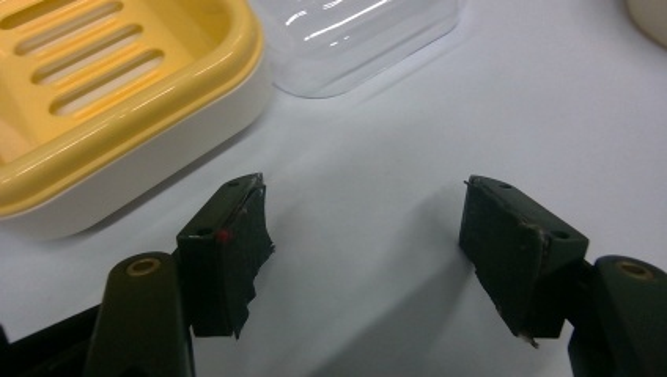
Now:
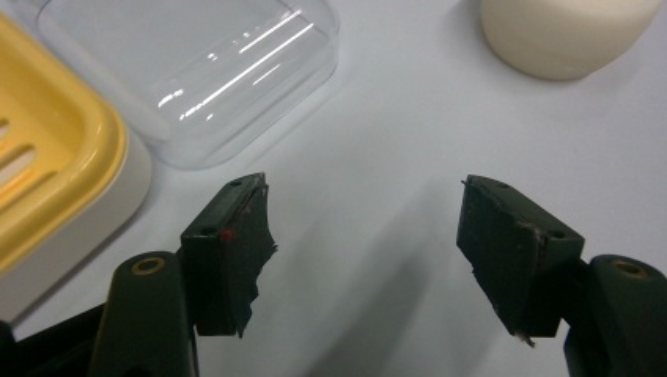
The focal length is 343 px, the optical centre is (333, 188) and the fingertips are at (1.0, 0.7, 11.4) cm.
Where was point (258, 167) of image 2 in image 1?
[360, 111]
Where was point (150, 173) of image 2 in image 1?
[269, 89]
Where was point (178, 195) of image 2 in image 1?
[288, 118]
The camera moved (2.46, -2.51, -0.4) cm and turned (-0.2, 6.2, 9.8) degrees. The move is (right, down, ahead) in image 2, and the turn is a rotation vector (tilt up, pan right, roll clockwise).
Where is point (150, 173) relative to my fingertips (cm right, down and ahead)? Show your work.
Match in image 1: (269, 89)
Lens distortion: small
With the camera's turn undone = (269, 89) rotated by (0.2, -6.2, -9.8) degrees = (213, 101)
Shift in y = 101 - 173 = -72 px
Pixels from centre = 101 - 188 = -87 px
Depth = (focal length * move down - pixels from centre * move ahead) / shift = (343 * (-2.51) - (-87) * (-0.4)) / (-72) = (-860.93 - 34.8) / (-72) = -895.73 / (-72) = 12.4 cm
Right of the camera = (x - centre x) * depth / focal length = (150 - 333) * 12.4 / 343 = -6.6 cm
Down from the camera = (y - centre y) * depth / focal length = (173 - 188) * 12.4 / 343 = -0.5 cm
Offset = (right, down, depth) - fingertips = (-6.6, -0.5, 12.4) - (1.0, 0.7, 11.4) = (-7.6, -1.2, 1.0) cm
If I closed now, would that point be between the fingertips? no
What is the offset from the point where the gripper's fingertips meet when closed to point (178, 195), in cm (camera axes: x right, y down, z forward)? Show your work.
Match in image 1: (288, 118)
Lens distortion: small
With the camera's turn undone = (288, 118) rotated by (0.2, -6.2, -9.8) degrees = (238, 127)
Shift in y = 127 - 195 = -68 px
Pixels from centre = 127 - 188 = -61 px
Depth = (focal length * move down - pixels from centre * move ahead) / shift = (343 * (-2.51) - (-61) * (-0.4)) / (-68) = (-860.93 - 24.4) / (-68) = -885.33 / (-68) = 13.0 cm
Right of the camera = (x - centre x) * depth / focal length = (178 - 333) * 13.0 / 343 = -5.9 cm
Down from the camera = (y - centre y) * depth / focal length = (195 - 188) * 13.0 / 343 = 0.3 cm
Offset = (right, down, depth) - fingertips = (-5.9, 0.3, 13.0) - (1.0, 0.7, 11.4) = (-6.9, -0.4, 1.6) cm
If I closed now, would that point be between the fingertips? no
